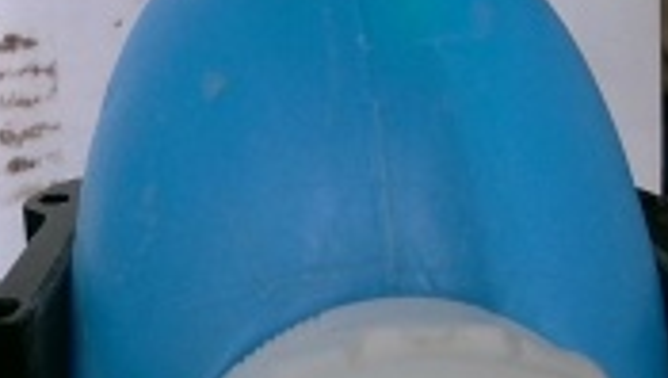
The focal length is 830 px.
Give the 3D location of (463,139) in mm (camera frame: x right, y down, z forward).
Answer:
(12, -5, 82)

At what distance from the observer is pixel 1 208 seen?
0.305 metres

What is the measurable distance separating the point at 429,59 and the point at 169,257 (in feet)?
0.108

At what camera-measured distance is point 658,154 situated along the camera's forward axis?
317mm

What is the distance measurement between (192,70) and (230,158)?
12 mm

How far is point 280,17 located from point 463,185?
2.6cm

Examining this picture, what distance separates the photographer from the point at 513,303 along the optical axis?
0.077m

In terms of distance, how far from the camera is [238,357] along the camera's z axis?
7.4 centimetres

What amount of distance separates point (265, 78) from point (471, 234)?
0.025m

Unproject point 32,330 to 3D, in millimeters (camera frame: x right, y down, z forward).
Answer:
(-29, 14, 78)

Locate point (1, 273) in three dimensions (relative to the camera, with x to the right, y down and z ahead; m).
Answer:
(-0.127, 0.032, 0.307)

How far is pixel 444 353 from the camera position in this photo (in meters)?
0.064

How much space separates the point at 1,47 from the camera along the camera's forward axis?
302 millimetres

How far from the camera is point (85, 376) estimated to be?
0.082m

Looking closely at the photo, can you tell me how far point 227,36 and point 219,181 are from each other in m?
0.017

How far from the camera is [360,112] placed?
0.081 m

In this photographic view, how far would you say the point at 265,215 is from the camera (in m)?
0.077

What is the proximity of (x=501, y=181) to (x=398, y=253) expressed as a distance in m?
0.013
